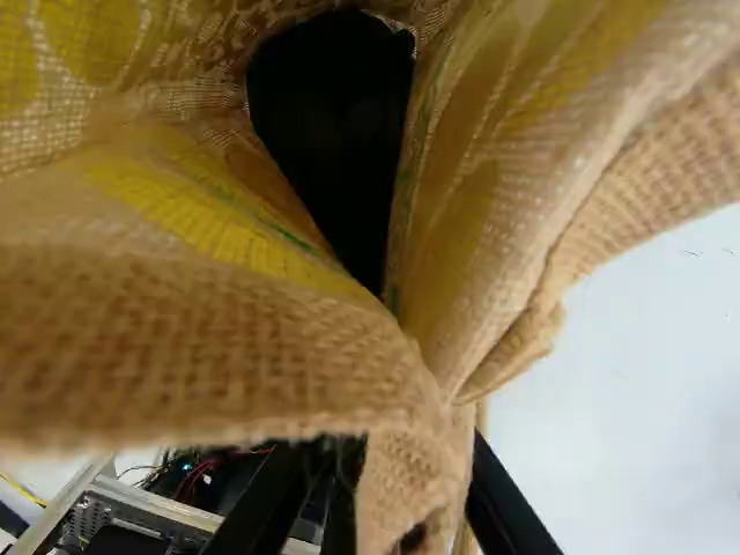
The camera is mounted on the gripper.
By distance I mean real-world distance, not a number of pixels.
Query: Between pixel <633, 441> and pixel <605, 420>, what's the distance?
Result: 14.0 cm
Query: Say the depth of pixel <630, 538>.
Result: 94.8 cm
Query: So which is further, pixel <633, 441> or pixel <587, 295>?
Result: Pixel <633, 441>
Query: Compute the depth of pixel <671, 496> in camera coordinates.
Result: 85.9 cm
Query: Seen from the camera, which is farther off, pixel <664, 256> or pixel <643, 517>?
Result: Pixel <643, 517>
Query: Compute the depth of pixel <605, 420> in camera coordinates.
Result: 69.3 cm
